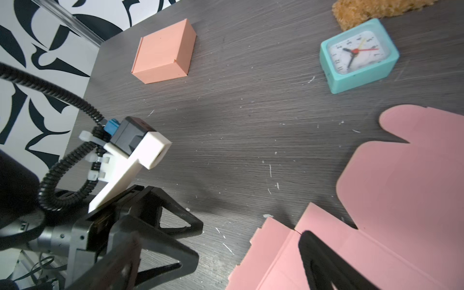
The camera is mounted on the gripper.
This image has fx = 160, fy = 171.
Q1. Compute the up-down displacement of the teal clock from the gripper's pointing axis in the end effector's frame.
[A] up 9.2 centimetres [B] down 9.2 centimetres
A1. A

Q2. What would it take, sideways and vertically, for the arm to point at the orange box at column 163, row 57?
[A] right 12.2 centimetres and up 9.0 centimetres [B] right 12.2 centimetres and down 9.0 centimetres [C] left 12.2 centimetres and down 9.0 centimetres [D] left 12.2 centimetres and up 9.0 centimetres
A2. D

Q3. Horizontal alignment with the teal clock requires moving which way, left or right?
[A] left [B] right
A3. B

Q4. Estimate how far from the lens the orange box is.
[A] 35.5 centimetres [B] 67.9 centimetres
A4. A

